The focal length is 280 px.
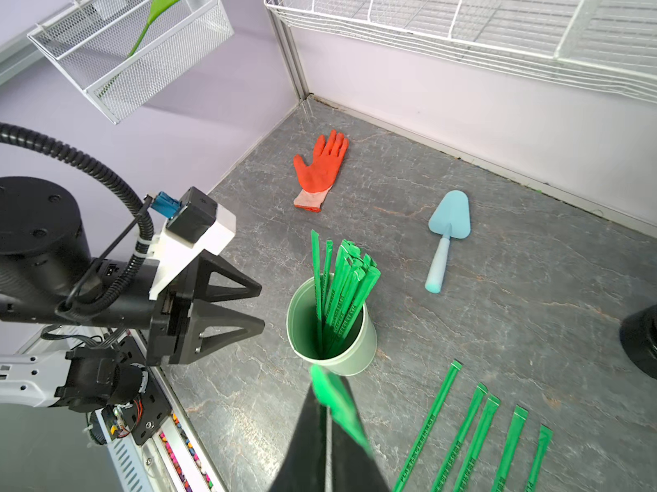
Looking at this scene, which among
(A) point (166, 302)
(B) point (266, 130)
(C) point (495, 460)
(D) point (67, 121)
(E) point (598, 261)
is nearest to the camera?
(A) point (166, 302)

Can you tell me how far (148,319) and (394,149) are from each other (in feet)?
1.946

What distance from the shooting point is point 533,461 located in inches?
14.43

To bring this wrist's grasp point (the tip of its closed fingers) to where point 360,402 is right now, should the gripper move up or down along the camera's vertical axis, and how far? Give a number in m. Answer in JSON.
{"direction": "down", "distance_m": 0.179}

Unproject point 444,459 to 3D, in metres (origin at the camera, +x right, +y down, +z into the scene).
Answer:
(0.159, 0.272, 0.386)

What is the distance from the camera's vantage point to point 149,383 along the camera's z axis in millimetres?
525

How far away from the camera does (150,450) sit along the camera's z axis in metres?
0.478

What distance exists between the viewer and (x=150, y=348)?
23.7 cm

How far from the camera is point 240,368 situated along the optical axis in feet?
1.659

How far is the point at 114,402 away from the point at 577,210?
866 millimetres

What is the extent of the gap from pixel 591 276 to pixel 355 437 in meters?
0.557

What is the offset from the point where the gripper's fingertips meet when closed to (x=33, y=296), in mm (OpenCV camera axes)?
(-191, -18, 81)

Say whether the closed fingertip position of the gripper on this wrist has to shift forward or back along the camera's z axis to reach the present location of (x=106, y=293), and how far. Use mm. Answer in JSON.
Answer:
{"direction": "forward", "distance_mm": 120}

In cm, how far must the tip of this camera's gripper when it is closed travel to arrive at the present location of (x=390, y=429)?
38.9

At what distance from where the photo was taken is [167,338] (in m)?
0.235

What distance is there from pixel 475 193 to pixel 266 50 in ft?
2.014

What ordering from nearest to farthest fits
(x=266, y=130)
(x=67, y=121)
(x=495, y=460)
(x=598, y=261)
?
(x=495, y=460) → (x=598, y=261) → (x=67, y=121) → (x=266, y=130)

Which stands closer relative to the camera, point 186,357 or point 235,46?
point 186,357

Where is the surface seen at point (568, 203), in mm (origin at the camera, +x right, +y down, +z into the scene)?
(436, -73, 505)

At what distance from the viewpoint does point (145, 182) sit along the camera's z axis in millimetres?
643

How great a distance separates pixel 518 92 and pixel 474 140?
0.122m

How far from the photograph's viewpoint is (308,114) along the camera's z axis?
0.794 m

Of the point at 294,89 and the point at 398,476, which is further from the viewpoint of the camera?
the point at 294,89

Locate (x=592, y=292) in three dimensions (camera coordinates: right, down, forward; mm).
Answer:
(409, 68, 434)

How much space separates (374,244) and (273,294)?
0.224 metres

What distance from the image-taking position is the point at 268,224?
0.643 metres

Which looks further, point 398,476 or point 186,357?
point 398,476
